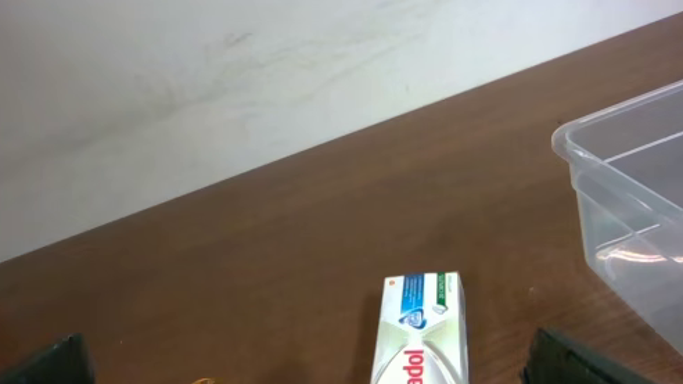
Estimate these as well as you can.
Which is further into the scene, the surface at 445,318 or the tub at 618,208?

The surface at 445,318.

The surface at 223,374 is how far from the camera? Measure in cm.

I'd estimate 33 cm.

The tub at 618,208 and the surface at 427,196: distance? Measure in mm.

I get 213 mm.

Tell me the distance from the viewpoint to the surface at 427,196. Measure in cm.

I'd say 44 cm.

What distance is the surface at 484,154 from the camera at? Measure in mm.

It's 474 mm away.

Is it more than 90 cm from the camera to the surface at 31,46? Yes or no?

no

